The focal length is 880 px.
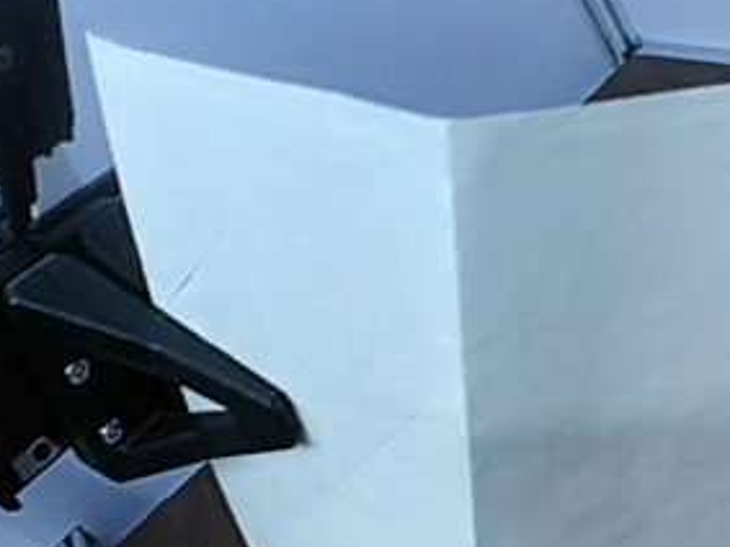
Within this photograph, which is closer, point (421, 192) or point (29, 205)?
point (421, 192)

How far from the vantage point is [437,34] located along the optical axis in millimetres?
792

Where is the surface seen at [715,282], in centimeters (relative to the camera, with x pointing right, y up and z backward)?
(6.5, -0.2, -15.4)

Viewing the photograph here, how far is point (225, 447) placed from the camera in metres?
0.208

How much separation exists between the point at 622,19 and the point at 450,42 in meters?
0.192

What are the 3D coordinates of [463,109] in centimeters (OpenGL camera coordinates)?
(9.3, 15.7, -82.6)

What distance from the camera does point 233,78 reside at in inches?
5.71

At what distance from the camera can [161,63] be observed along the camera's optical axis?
0.508 feet

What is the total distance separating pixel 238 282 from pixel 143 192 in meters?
0.029

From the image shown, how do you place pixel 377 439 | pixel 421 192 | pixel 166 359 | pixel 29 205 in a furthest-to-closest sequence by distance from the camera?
pixel 29 205
pixel 166 359
pixel 377 439
pixel 421 192

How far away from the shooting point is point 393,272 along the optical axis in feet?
0.480

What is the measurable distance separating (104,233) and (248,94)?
9.5cm

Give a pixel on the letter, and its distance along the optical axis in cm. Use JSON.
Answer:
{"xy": [537, 396], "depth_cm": 15.6}

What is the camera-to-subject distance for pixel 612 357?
156 millimetres

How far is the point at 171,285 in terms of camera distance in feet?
0.639

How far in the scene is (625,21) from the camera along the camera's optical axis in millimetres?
842

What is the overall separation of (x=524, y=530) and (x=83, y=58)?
58.4 cm

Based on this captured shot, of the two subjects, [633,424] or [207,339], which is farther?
[207,339]
